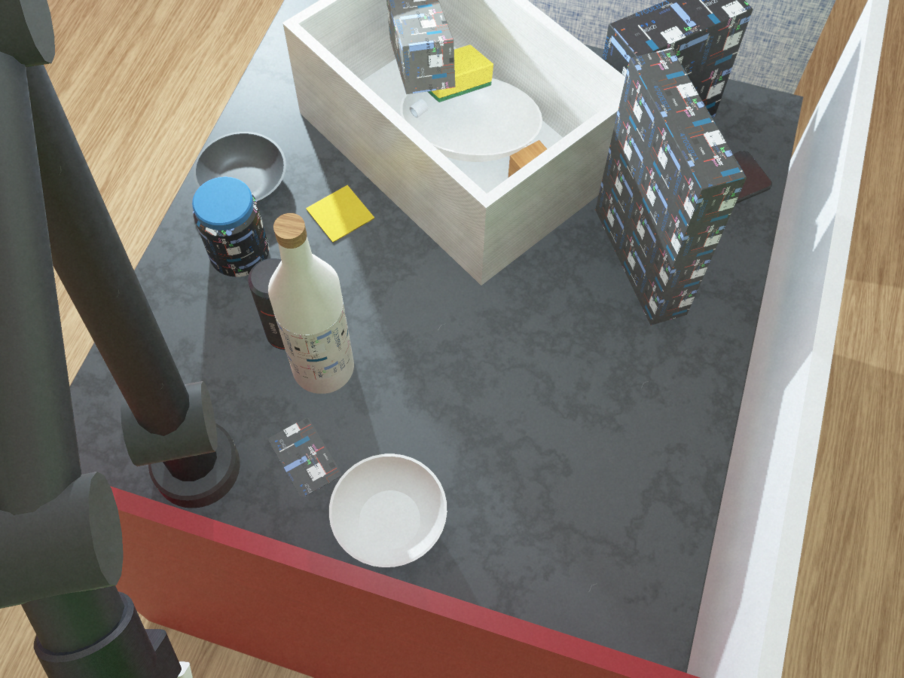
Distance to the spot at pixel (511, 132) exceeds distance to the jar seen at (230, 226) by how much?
Close to 0.19 m.
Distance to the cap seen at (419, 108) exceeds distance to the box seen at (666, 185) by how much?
Close to 0.26 m.
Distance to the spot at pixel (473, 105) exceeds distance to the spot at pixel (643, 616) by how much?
Close to 0.32 m.
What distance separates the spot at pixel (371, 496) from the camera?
1.14 m or so.
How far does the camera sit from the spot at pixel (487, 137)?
Looks like 1.37 m.
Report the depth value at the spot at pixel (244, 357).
The camera is 1.23 m from the spot at pixel (244, 357).
